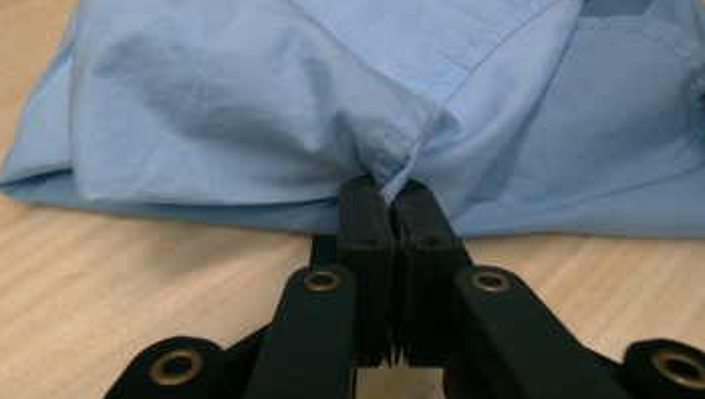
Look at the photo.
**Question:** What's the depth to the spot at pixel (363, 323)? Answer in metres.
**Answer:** 0.076 metres

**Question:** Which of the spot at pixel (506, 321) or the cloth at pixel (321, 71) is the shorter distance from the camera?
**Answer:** the spot at pixel (506, 321)

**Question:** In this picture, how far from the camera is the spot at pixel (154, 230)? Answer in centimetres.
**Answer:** 11.5 centimetres

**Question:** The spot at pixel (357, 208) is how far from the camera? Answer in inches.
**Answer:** 3.4 inches

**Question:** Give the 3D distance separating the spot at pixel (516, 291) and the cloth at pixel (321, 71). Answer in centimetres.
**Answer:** 5.7 centimetres

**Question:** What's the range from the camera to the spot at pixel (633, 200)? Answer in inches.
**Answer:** 4.1 inches

